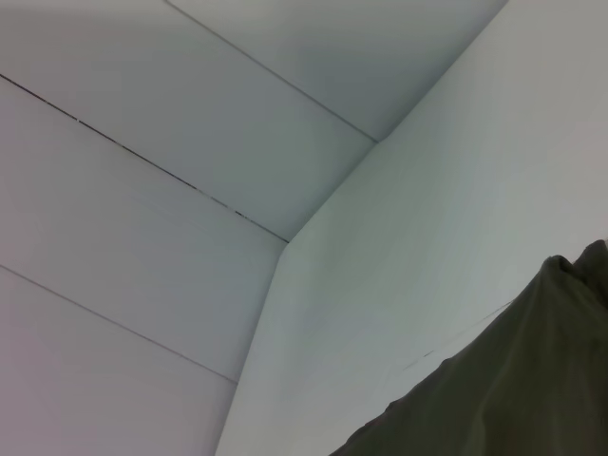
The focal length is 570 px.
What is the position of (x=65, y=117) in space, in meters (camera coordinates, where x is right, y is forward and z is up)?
(-0.516, 1.224, 0.238)

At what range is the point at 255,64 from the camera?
1.05 metres

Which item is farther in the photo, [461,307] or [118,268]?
[118,268]

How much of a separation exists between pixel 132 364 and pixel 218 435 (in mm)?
201

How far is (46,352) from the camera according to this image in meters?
0.98

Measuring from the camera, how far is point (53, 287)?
1.04 metres

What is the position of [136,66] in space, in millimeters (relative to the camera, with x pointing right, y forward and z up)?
(-329, 1101, 310)

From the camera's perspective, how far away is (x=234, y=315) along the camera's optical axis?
1188mm

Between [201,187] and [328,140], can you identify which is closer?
[328,140]

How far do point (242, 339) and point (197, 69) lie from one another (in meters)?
0.54

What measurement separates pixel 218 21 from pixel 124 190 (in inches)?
16.30

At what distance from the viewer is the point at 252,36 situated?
101.4 cm

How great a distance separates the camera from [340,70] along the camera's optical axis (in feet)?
3.37

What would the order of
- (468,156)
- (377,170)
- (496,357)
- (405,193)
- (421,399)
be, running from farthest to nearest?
(377,170), (405,193), (468,156), (421,399), (496,357)

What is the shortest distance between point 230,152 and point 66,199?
1.092 feet

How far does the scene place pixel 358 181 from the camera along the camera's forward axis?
3.578 ft

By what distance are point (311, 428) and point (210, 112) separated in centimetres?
67.6

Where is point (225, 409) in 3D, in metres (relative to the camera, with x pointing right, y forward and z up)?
(-0.157, 1.078, -0.335)

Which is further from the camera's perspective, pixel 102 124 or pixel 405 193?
pixel 102 124

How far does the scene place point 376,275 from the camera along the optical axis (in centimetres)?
77.2

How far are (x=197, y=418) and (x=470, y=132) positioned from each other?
68.8 cm

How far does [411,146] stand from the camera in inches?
36.42

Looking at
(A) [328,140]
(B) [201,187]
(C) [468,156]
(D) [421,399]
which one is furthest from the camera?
(B) [201,187]
